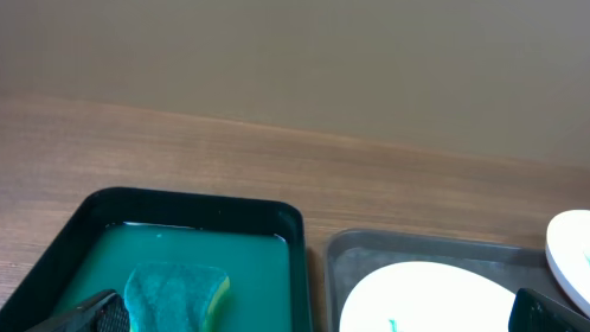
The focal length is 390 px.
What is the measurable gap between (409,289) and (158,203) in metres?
0.235

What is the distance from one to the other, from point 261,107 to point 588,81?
516 millimetres

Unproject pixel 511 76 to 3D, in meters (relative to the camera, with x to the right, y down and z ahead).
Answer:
(0.334, -0.138, 0.573)

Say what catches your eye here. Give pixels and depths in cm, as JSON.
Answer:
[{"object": "sponge", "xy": [178, 320], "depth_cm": 24.7}]

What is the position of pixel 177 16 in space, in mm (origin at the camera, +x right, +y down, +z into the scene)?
(-159, -204, 537)

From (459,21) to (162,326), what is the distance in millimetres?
528

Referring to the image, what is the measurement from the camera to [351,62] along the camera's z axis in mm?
566

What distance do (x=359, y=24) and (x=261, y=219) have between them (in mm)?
328

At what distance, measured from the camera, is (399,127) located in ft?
2.022

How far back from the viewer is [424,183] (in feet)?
1.723

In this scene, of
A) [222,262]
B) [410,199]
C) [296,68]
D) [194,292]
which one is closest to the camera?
[194,292]

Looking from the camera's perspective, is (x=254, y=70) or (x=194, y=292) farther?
(x=254, y=70)

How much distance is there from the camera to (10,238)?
1.099ft

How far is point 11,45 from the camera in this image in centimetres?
56.0

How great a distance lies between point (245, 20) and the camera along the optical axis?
539 mm

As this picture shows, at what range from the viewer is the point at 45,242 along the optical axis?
33.8 centimetres

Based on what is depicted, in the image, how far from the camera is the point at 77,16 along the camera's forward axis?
1.767ft

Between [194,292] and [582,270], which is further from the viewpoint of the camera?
[582,270]
